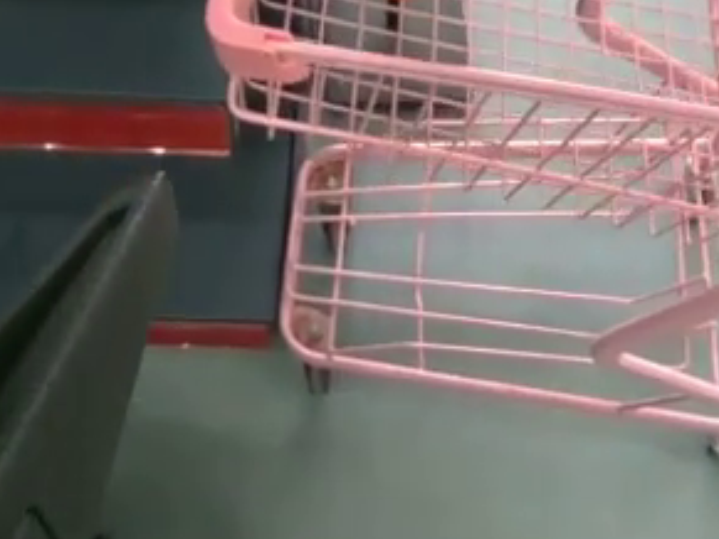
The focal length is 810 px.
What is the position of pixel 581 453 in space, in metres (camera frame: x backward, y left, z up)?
(-1.090, -0.300, -0.249)

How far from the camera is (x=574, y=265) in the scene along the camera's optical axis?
1150 mm

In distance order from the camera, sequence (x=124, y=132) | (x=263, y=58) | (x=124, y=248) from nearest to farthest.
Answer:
1. (x=124, y=248)
2. (x=263, y=58)
3. (x=124, y=132)

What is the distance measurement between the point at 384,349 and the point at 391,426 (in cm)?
10.1

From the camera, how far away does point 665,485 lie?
1081 mm

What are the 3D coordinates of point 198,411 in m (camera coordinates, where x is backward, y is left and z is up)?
(-1.081, 0.208, -0.184)

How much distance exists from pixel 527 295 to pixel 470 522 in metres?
0.313

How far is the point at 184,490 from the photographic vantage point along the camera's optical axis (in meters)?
1.055

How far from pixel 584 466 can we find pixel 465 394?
0.606 feet

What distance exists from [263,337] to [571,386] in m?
0.420

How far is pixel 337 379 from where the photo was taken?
43.29 inches

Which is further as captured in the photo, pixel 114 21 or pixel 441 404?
pixel 441 404

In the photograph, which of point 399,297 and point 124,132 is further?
point 399,297

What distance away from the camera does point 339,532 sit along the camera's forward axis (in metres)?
1.046

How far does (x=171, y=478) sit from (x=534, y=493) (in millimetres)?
469

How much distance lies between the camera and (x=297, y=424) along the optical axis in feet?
3.548

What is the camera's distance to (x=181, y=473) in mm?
1060

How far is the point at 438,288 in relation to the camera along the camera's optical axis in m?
1.128

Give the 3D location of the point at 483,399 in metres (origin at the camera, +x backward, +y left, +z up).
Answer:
(-1.109, -0.168, -0.177)

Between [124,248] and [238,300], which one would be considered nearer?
[124,248]

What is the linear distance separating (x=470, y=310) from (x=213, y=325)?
356 mm

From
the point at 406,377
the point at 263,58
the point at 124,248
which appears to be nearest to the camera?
the point at 124,248

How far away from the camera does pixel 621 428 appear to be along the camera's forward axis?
3.617 feet
